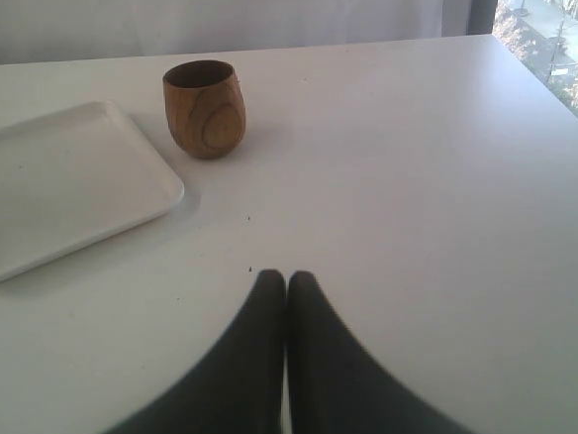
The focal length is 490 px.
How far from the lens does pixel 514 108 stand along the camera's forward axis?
1.761ft

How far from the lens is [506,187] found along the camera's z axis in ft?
1.391

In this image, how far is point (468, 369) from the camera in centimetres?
29.0

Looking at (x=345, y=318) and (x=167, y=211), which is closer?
(x=345, y=318)

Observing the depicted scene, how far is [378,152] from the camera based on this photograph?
0.484 m

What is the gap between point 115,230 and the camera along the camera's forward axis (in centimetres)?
39.8

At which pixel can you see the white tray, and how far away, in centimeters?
(62,180), 47.5 centimeters

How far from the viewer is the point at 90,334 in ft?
1.073

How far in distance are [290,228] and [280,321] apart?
0.305 meters

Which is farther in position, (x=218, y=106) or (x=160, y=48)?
(x=160, y=48)

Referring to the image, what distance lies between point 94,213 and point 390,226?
256 mm

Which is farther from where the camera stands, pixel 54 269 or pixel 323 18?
pixel 323 18

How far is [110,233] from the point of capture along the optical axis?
39.7 centimetres

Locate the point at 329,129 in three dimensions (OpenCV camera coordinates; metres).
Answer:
(0.044, -0.095, 0.527)

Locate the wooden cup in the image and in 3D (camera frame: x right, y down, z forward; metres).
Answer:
(204,107), at (-0.081, -0.105, 0.460)

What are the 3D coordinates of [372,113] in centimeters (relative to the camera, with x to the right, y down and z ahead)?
(9.5, -11.7, 55.0)

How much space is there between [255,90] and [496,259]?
38.0 cm

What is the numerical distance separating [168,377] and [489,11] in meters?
0.882

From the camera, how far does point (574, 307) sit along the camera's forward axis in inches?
12.59
